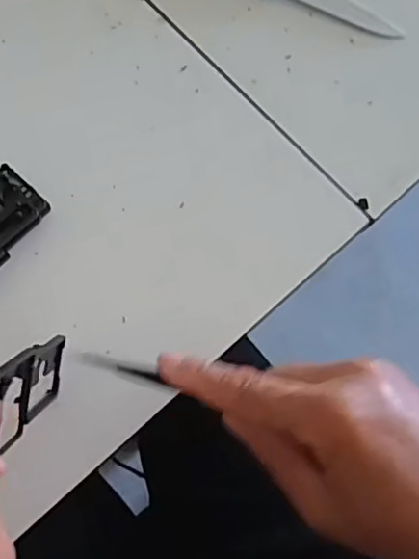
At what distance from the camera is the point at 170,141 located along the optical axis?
0.36 meters

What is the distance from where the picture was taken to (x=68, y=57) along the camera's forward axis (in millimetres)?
368

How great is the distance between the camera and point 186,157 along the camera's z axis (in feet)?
1.17

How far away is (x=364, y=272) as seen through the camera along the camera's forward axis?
120.6cm

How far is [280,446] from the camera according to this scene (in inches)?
9.93

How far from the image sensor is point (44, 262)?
0.33m

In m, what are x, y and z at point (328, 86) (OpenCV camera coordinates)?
(0.075, -0.122, 0.388)

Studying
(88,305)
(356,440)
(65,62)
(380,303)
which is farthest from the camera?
(380,303)

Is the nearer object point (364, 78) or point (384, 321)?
point (364, 78)

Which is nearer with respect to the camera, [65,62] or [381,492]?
[381,492]

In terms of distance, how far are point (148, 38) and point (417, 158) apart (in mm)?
182

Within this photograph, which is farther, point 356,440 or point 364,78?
point 364,78

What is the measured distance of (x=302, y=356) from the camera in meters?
1.04

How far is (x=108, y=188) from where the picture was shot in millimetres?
345

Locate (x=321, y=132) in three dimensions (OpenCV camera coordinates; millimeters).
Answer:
(68, -91, 378)

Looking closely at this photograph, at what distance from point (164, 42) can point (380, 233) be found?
0.92 meters

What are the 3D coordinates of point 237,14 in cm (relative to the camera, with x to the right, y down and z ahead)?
(1.8, -17.2, 39.4)

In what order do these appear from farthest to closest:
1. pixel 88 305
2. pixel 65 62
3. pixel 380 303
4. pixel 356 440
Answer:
1. pixel 380 303
2. pixel 65 62
3. pixel 88 305
4. pixel 356 440

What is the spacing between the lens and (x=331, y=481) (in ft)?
0.80

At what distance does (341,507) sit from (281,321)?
0.81 meters

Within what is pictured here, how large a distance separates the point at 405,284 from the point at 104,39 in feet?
3.21

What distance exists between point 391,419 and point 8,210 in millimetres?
212

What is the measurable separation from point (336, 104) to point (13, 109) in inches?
7.82
